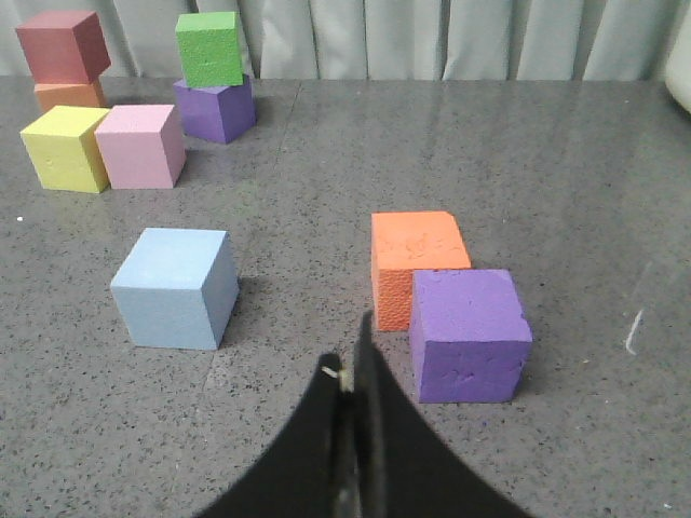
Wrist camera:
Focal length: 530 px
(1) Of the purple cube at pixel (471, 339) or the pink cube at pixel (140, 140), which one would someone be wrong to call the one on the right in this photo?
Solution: The pink cube
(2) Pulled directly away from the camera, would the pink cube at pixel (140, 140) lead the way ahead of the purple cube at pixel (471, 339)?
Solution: Yes
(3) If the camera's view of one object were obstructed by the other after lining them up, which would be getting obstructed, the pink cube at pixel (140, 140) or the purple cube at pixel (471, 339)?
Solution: The pink cube
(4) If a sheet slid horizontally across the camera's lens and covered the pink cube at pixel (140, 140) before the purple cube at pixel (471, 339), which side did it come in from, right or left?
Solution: Left
